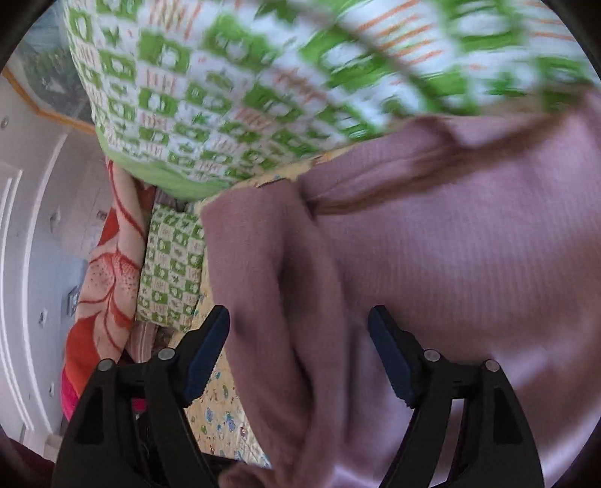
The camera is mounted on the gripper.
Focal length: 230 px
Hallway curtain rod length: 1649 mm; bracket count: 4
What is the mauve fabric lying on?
A bed with patterned bedding
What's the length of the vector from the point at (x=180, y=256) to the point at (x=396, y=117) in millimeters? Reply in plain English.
The point at (x=396, y=117) lies at a distance from the point at (x=180, y=256) of about 548 millimeters.
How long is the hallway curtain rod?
The hallway curtain rod is 1649 mm long.
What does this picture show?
A black two-fingered gripper is reaching toward a mauve piece of fabric on a bed, with patterned bedding and a wall around it.
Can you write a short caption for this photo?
A gripper closes in on soft fabric in a bedroom.
